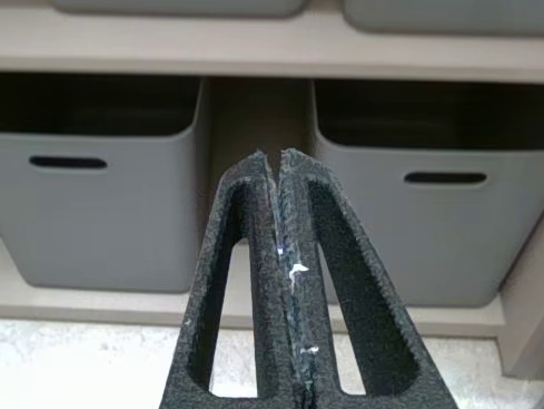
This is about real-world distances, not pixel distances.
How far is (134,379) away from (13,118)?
0.366 meters

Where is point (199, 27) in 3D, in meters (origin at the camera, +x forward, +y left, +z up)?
(0.651, 0.067, 0.161)

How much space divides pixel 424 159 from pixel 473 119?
303mm

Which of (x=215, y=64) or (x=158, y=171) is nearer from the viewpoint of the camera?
(x=215, y=64)

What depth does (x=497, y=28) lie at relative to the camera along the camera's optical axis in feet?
2.117

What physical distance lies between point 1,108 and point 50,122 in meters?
0.124

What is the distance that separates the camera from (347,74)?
0.643 m

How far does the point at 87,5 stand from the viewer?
643 mm

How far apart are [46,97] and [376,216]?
0.458m

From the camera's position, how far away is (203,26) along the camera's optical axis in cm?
65.1

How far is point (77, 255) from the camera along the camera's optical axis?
0.895m

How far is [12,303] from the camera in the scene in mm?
946

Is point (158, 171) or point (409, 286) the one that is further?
point (409, 286)

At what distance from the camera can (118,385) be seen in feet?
3.025

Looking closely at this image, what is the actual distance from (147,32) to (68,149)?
165 millimetres

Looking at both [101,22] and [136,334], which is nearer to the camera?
[101,22]

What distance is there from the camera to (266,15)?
2.147 ft

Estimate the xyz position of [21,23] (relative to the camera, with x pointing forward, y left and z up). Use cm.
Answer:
(64.6, 23.2, 16.7)

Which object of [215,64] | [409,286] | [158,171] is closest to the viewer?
[215,64]

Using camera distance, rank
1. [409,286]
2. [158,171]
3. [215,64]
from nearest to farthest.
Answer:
1. [215,64]
2. [158,171]
3. [409,286]

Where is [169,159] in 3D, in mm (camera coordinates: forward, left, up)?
(748, 109, 47)

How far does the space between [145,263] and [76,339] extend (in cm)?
15.6

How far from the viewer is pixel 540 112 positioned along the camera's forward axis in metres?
0.830
